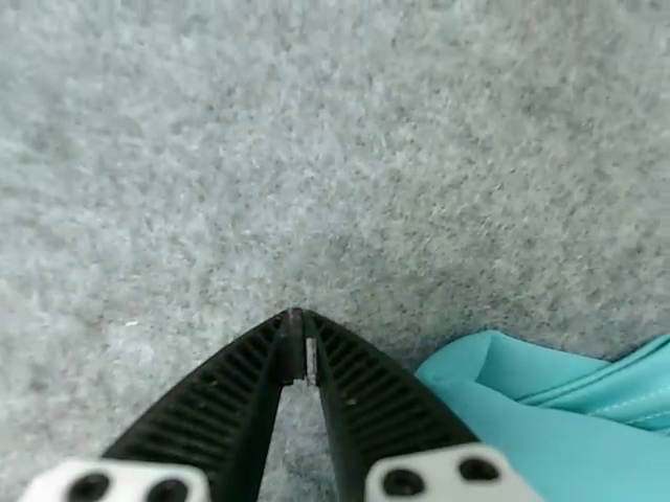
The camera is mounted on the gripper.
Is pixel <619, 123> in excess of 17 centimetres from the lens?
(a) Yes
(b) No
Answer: b
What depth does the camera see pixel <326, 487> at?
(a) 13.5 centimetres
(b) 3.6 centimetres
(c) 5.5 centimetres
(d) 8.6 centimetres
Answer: a
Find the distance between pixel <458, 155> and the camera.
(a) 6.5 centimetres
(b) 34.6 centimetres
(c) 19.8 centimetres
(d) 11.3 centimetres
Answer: d
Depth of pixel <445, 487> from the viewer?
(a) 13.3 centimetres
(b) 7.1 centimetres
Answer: b
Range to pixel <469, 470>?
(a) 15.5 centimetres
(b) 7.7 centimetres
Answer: b
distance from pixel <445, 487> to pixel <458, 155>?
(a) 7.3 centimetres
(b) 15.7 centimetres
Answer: a
